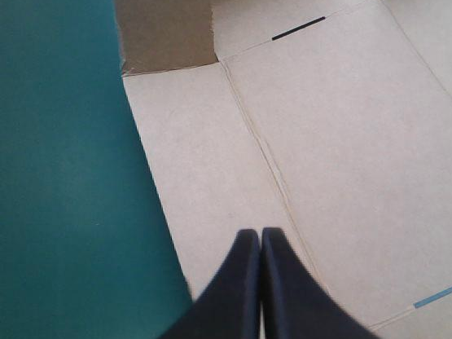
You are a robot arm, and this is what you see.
The range from the camera to the teal-green cover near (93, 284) is 34.5 cm.
To aim the arm at the teal-green cover, jog it 13.9 cm left and 15.5 cm down.
